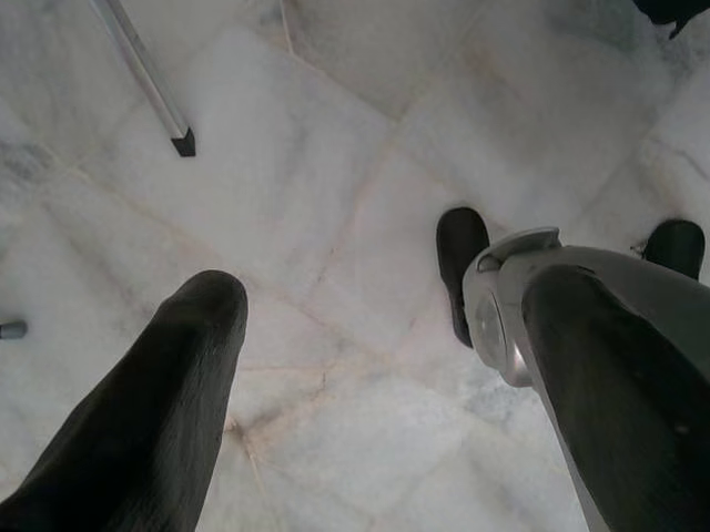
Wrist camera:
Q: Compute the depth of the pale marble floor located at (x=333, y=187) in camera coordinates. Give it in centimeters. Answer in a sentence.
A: From the viewpoint of this photo, the pale marble floor located at (x=333, y=187) is 58.5 cm away.
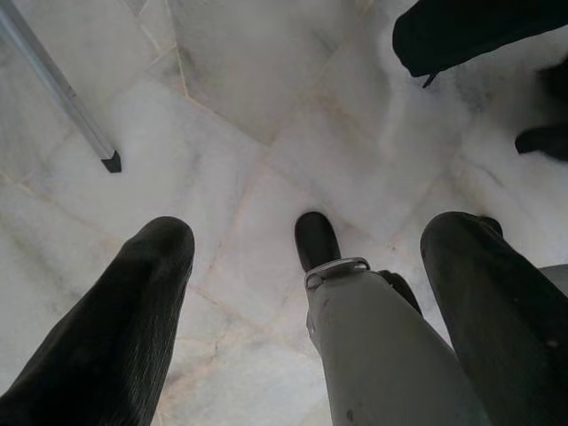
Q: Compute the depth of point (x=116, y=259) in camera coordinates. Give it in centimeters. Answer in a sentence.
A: From the viewpoint of this photo, point (x=116, y=259) is 7.8 cm away.
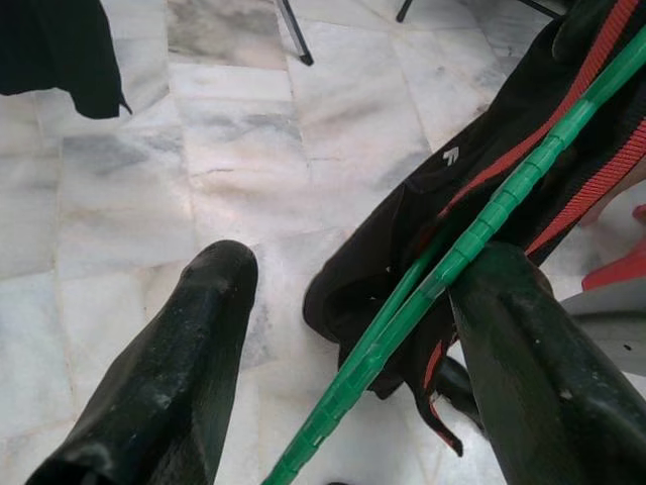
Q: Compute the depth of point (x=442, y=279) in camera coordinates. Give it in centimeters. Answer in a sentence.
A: From the viewpoint of this photo, point (x=442, y=279) is 8.6 cm away.
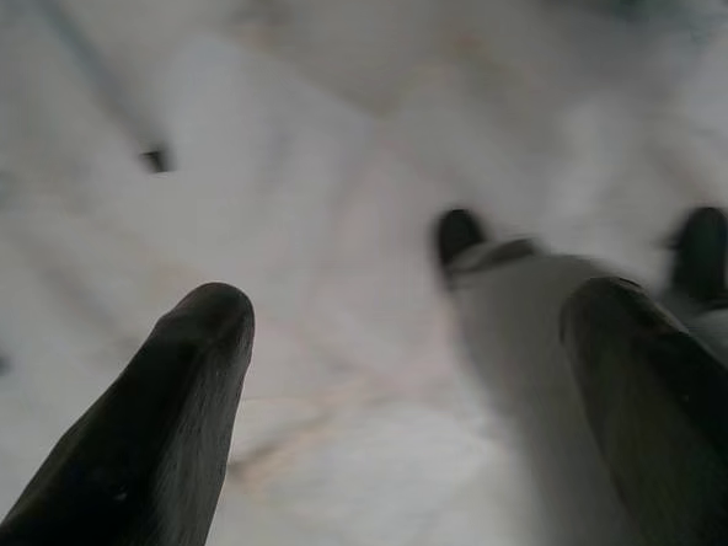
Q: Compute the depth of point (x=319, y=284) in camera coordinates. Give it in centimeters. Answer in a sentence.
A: From the viewpoint of this photo, point (x=319, y=284) is 60.7 cm away.
